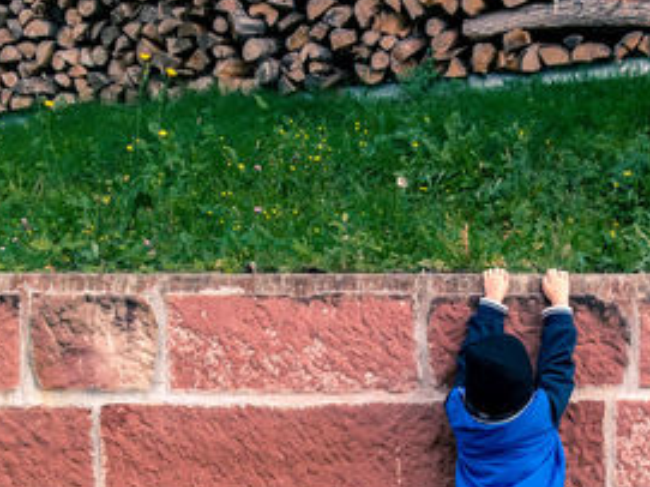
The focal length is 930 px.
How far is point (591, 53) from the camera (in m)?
4.746
